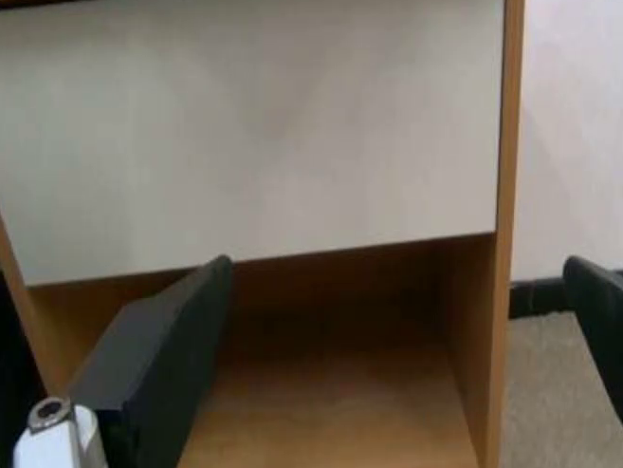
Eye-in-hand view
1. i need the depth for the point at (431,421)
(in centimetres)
50.1 centimetres
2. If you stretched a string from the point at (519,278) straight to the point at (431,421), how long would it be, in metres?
0.305 metres
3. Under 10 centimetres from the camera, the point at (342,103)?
no
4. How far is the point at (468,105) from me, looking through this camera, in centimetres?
30.7 centimetres
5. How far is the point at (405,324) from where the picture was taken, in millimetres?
639 millimetres
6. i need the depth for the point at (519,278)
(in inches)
27.9 inches
